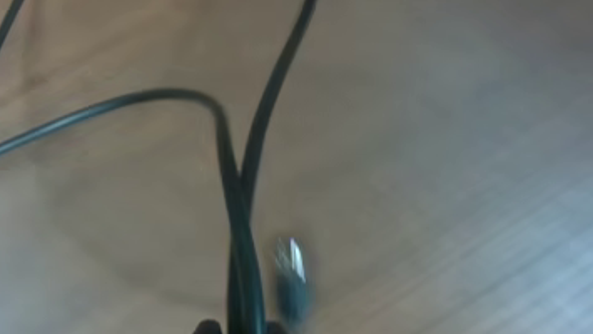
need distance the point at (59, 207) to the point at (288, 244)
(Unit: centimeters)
about 9.1 cm
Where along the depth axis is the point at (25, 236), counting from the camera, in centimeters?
about 20.1 cm
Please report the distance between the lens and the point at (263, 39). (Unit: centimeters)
about 22.0 cm
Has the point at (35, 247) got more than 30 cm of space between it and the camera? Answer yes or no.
no
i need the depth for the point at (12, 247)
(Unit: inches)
about 7.9 in
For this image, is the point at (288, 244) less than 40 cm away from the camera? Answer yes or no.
yes
